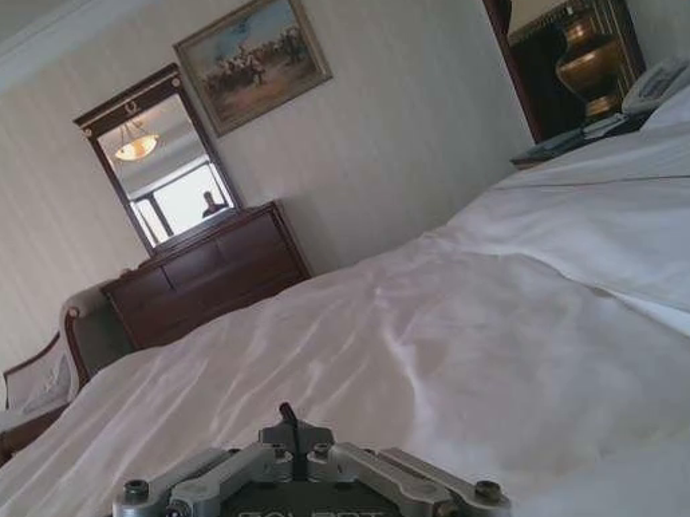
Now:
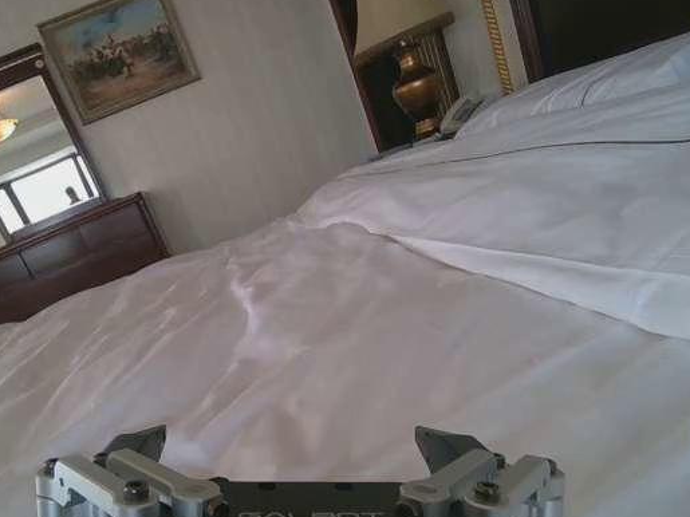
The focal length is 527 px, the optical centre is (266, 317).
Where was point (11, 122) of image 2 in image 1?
[152, 138]
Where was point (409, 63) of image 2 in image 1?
[578, 34]
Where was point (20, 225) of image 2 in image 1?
[163, 236]
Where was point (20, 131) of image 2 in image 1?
[161, 145]
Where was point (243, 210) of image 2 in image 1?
[379, 212]
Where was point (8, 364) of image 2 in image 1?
[150, 416]
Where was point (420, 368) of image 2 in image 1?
out of view
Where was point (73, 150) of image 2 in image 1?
[208, 159]
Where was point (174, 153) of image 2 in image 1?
[307, 157]
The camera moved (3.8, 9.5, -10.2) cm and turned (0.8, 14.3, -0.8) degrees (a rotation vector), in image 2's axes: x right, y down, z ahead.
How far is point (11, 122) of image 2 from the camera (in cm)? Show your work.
Same point in image 1: (152, 138)
Lens distortion: small
Corrected for the turn = (152, 138) rotated by (-0.8, -14.3, 0.8) degrees = (7, 128)
Disparity in y = 128 - 122 = 6 px, too small to triangulate
Depth by eye ~ 314.9 cm
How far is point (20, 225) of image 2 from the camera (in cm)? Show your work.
Same point in image 1: (163, 236)
Lens distortion: small
Corrected for the turn = (163, 236) rotated by (-0.8, -14.3, 0.8) degrees = (18, 234)
Disparity in y = 234 - 225 = 9 px, too small to triangulate
Depth by eye ~ 328.1 cm
